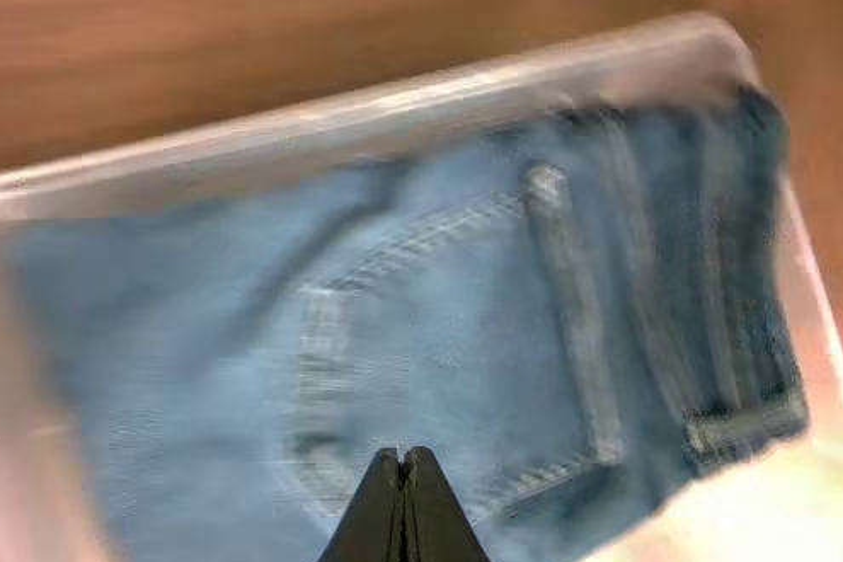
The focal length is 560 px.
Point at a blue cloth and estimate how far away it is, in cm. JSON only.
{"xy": [489, 298], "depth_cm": 27.4}
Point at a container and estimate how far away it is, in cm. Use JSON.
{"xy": [338, 125], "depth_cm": 24.4}
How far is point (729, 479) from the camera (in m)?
0.43
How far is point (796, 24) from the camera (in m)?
0.49
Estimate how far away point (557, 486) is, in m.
0.28
